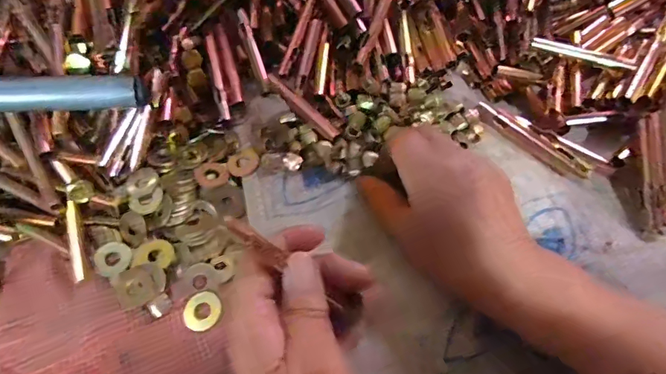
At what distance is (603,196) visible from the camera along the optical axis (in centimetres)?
33.2

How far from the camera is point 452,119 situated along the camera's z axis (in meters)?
0.34

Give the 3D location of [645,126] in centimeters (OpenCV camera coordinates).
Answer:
(22.7, -4.5, 32.7)

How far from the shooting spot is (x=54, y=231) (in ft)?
0.96

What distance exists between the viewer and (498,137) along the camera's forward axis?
1.121 feet

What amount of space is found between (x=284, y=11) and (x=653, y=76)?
311 millimetres

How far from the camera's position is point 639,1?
0.43 m

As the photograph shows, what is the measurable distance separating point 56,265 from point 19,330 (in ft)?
0.15

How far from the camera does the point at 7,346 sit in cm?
26.3

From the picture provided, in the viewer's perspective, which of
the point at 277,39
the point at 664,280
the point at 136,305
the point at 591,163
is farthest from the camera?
the point at 277,39

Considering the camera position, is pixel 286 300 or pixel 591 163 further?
pixel 591 163

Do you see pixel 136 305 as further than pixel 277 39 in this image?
No

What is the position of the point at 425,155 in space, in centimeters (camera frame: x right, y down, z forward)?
(5.6, -2.0, 26.9)

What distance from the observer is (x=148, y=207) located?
0.30 metres

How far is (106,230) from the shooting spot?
0.30 m

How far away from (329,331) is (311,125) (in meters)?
0.18

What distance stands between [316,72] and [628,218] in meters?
0.26

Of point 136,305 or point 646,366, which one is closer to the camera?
point 646,366

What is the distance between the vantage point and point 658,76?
1.162 ft

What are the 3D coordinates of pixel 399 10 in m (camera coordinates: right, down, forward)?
(0.058, -0.155, 0.376)

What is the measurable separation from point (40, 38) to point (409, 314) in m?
0.33

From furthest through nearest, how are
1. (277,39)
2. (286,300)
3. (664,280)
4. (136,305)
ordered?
(277,39)
(664,280)
(136,305)
(286,300)

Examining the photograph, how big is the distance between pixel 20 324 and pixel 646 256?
0.42 m
